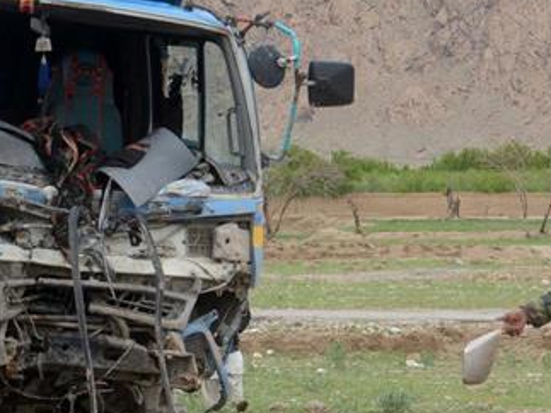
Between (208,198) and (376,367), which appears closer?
(208,198)

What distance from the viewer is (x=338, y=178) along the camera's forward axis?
73.8m

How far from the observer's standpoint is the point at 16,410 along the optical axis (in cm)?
960

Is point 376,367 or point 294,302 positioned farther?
point 294,302

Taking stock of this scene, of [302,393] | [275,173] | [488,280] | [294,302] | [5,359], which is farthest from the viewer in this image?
[275,173]

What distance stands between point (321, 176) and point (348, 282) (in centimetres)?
3489

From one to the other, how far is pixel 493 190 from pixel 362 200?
6.59 meters

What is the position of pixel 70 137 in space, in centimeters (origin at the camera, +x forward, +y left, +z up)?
(931, 101, 34)

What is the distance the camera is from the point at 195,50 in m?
10.3

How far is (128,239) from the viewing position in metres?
8.87

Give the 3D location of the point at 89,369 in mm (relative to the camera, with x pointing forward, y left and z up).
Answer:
(8738, 858, -751)

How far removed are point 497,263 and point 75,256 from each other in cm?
3576

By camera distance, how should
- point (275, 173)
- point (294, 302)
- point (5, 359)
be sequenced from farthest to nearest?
point (275, 173) → point (294, 302) → point (5, 359)

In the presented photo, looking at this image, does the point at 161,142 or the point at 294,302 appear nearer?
the point at 161,142

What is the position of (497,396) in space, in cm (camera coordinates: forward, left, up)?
(1708, -201, -172)

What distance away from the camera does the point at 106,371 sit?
29.4 ft

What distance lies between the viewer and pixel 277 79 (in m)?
10.3

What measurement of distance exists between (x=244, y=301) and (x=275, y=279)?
30.3 metres

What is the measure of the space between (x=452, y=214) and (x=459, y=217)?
49.6 inches

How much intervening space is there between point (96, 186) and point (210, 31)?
1.53 metres

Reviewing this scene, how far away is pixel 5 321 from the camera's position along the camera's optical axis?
338 inches

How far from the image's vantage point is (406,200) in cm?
7676

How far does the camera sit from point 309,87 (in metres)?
10.3
